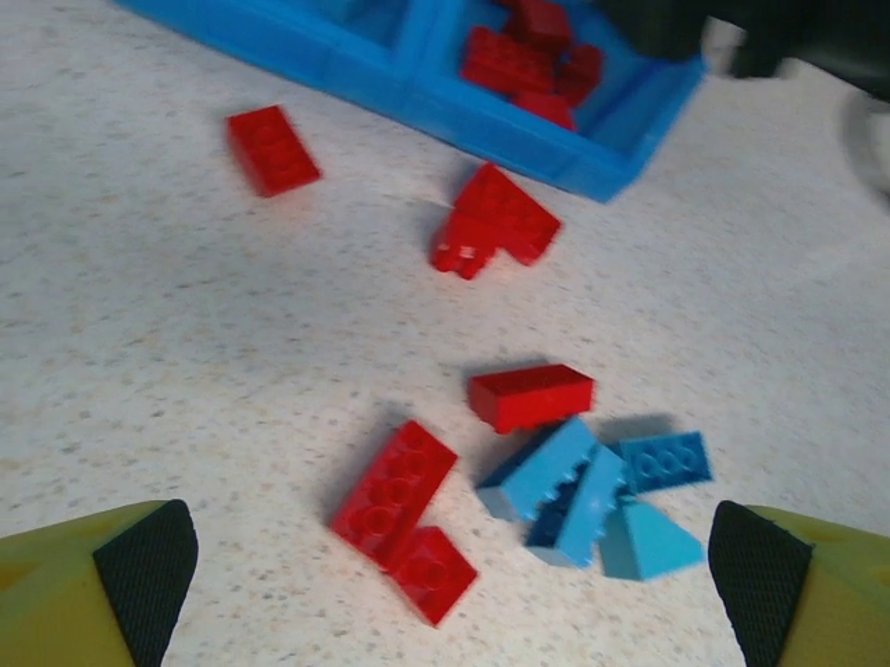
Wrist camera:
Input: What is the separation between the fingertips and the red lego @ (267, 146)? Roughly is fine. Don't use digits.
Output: twenty-five centimetres
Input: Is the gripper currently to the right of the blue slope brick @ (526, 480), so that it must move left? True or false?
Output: false
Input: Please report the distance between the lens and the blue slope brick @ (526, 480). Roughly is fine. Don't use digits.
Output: twenty-seven centimetres
